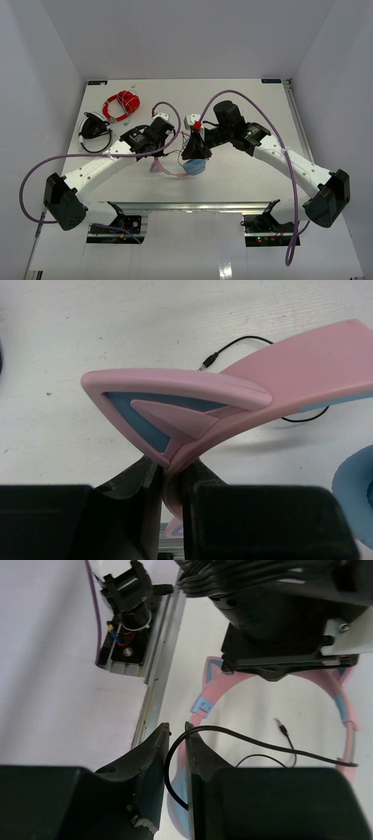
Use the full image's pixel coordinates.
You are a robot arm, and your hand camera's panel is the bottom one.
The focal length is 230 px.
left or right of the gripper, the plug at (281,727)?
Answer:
right
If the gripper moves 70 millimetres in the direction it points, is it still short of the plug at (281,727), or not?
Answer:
Yep
